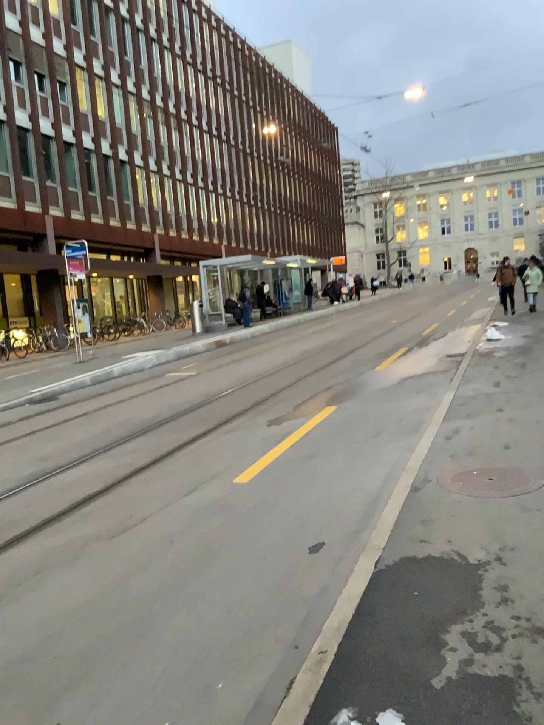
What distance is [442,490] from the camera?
4.36m

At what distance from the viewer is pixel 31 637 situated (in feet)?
10.4

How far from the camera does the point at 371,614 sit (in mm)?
2875

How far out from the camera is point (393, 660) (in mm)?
2482

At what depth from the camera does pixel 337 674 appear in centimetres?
247

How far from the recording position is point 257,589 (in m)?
3.42

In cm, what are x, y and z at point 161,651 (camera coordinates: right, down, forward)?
(-53, 144, 292)

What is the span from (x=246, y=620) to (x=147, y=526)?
166 centimetres

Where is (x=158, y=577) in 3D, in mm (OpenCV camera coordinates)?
(-689, 1372, 3713)

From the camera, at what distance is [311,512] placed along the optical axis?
14.6ft

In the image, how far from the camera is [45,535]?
4.53 m

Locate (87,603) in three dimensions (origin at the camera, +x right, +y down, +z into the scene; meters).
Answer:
(-1.05, 1.43, 3.48)

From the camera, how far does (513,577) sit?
9.86 feet

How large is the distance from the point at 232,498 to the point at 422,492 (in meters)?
1.55

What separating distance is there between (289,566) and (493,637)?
1.39 m
